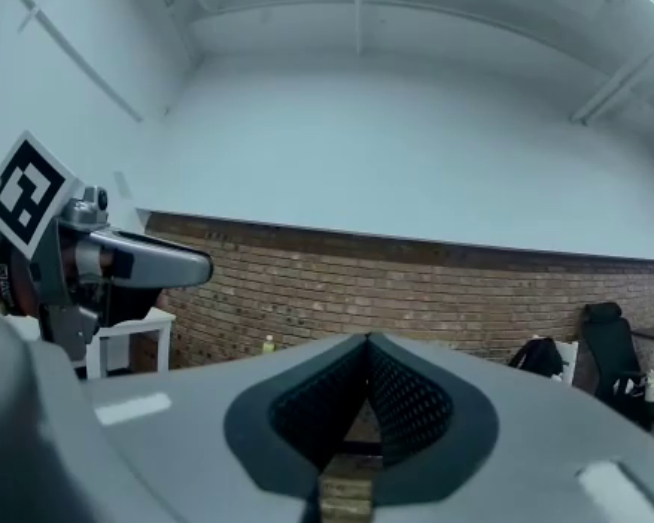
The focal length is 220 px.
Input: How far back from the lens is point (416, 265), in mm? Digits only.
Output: 1347
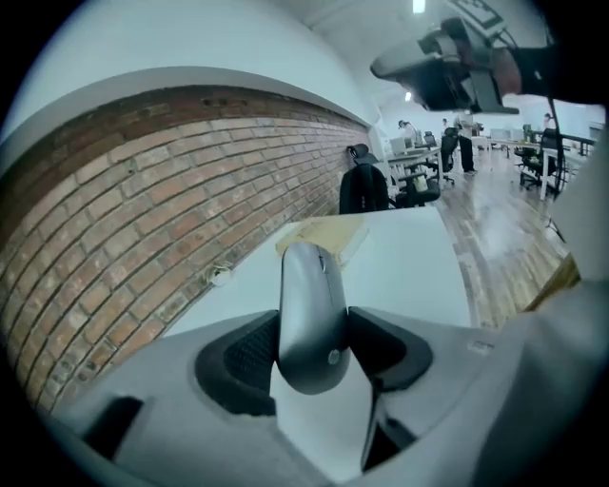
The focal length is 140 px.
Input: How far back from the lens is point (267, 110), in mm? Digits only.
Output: 588
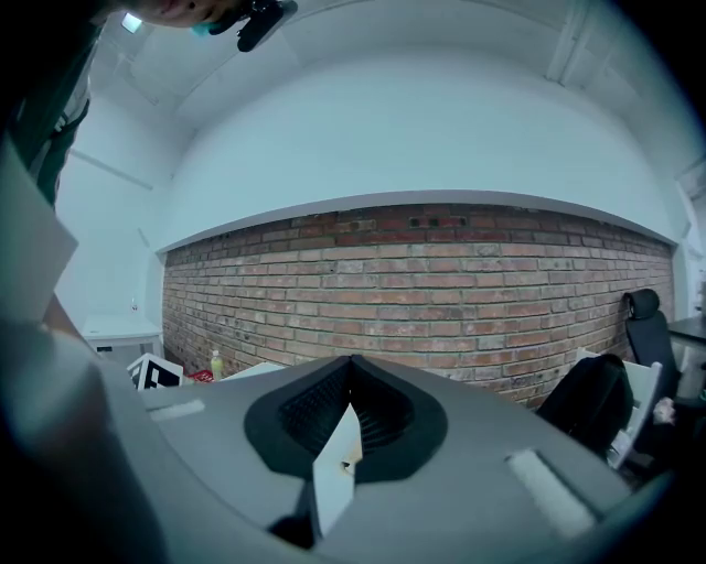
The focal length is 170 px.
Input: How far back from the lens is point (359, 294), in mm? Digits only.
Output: 641
